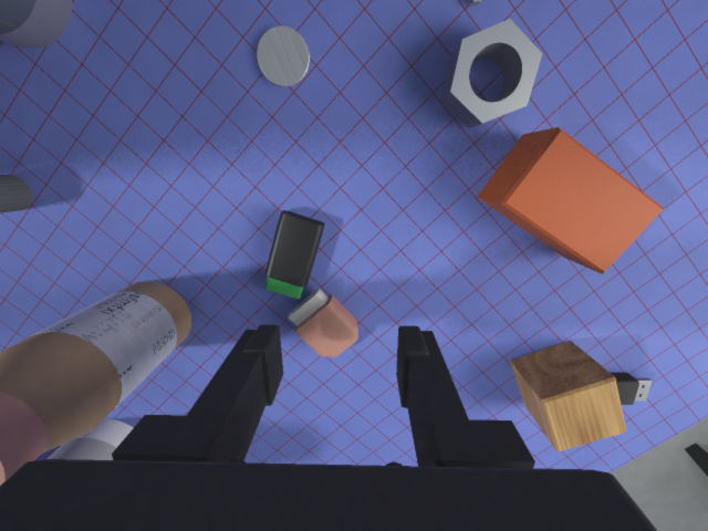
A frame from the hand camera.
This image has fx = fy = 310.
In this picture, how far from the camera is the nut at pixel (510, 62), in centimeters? 12.9 cm
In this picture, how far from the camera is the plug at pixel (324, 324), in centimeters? 16.3 cm
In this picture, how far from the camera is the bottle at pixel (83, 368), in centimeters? 11.3 cm
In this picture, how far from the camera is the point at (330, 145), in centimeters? 14.9 cm
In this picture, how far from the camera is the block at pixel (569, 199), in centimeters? 12.5 cm
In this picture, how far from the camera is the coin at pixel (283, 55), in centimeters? 13.6 cm
